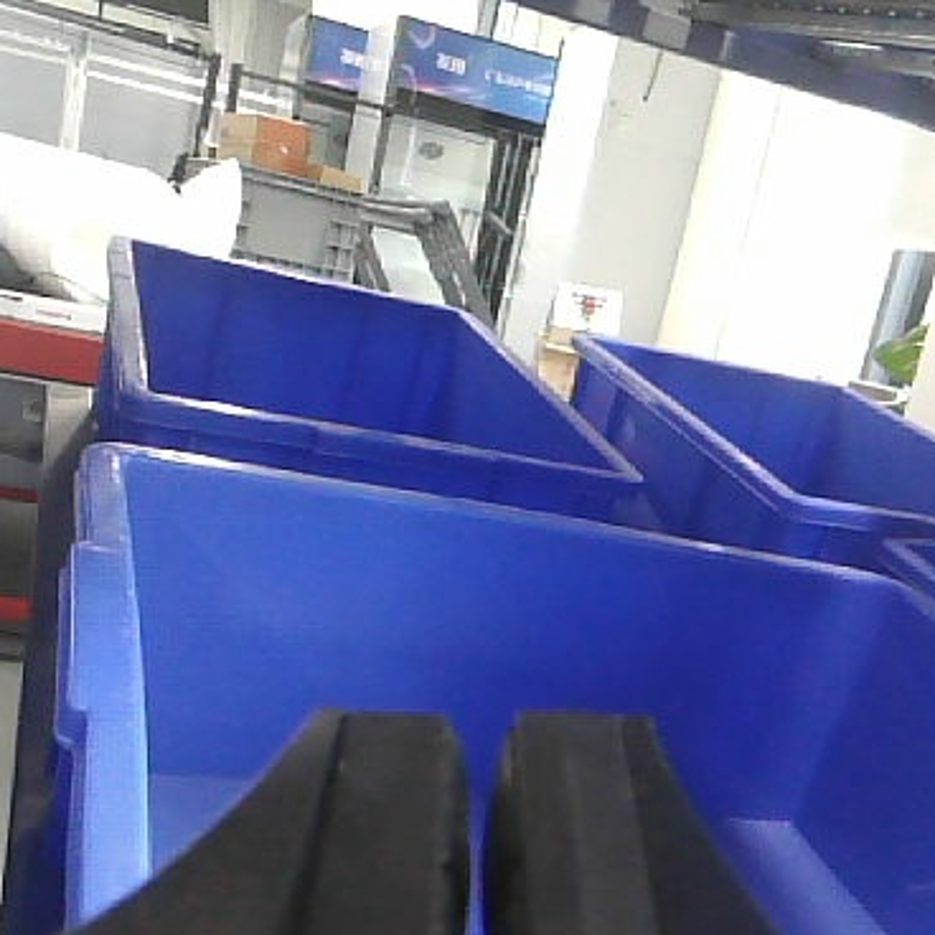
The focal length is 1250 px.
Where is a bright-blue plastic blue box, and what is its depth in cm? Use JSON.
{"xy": [245, 362], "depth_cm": 117.3}
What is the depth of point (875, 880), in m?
0.690
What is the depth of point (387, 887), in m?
0.087
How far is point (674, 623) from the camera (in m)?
0.699
